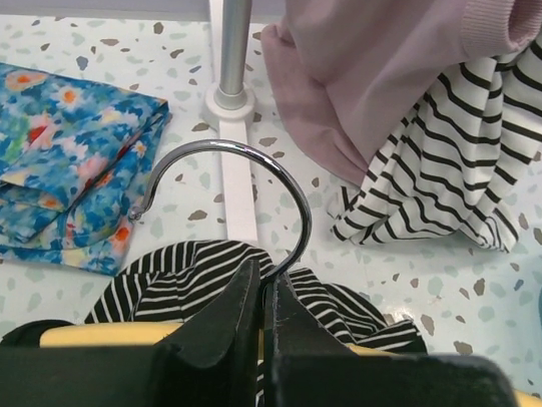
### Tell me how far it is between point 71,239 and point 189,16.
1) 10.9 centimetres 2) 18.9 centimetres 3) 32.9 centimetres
3

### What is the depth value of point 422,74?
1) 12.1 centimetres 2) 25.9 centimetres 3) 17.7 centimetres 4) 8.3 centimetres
2

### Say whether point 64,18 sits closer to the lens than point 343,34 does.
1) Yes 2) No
2

